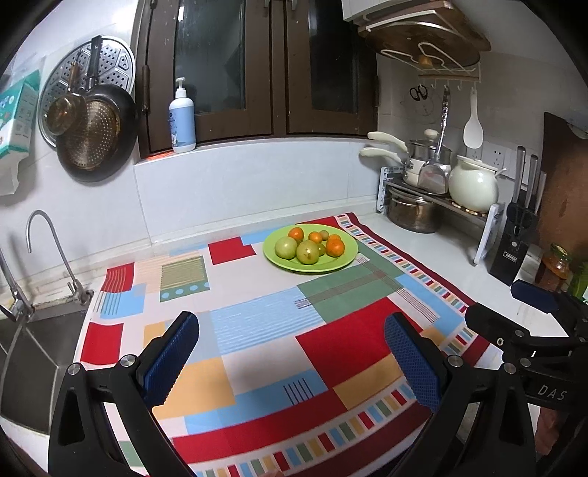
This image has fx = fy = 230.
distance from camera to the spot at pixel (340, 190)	27 inches
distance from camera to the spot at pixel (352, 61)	22 inches
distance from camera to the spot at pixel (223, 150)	19 inches
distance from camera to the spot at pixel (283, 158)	22 inches
